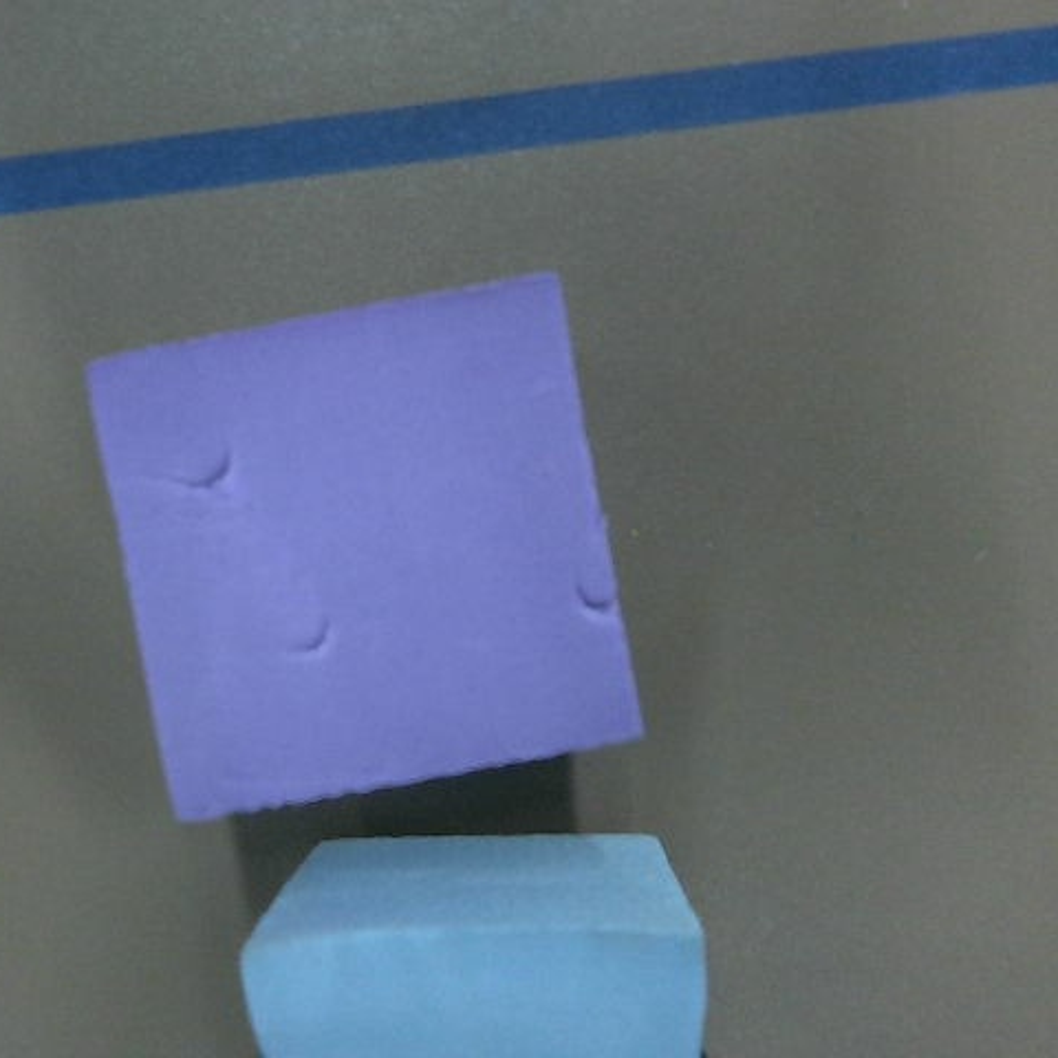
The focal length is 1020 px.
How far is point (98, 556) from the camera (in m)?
0.191
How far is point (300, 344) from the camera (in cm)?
12.8
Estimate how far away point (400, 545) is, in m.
0.129
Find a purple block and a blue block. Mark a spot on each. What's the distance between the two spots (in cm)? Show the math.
Purple block: at (360, 541), depth: about 12.9 cm
Blue block: at (477, 948), depth: about 13.2 cm
Difference across the image: about 5.5 cm
Depth difference = 13.2 - 12.9 = 0.3 cm
Distance = sqrt(difference across the image^2 + depth difference^2) = sqrt(5.5^2 + 0.3^2) = 5.5 cm
